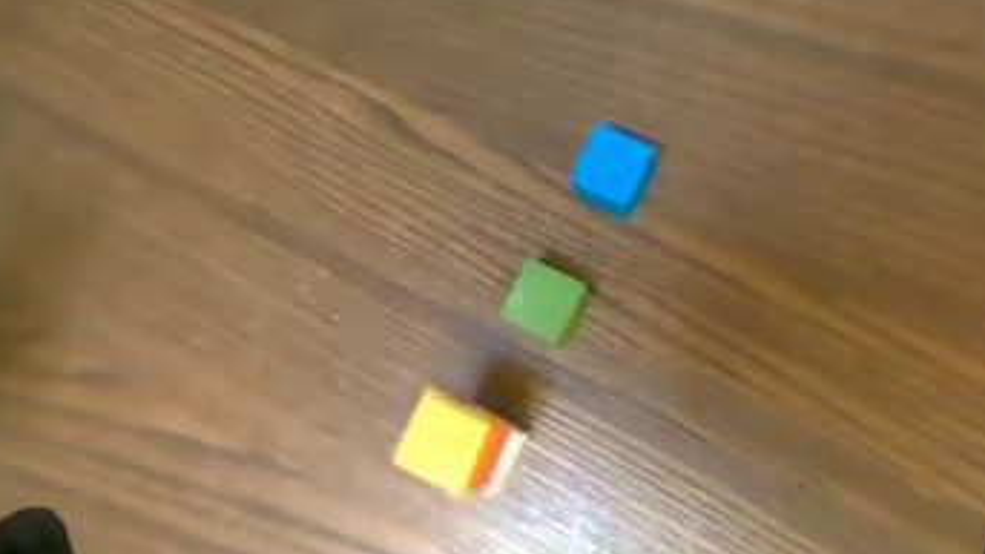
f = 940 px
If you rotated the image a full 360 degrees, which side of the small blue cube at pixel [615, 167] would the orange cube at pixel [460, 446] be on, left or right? Left
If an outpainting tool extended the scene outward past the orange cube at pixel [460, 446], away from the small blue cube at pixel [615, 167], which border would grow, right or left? Left
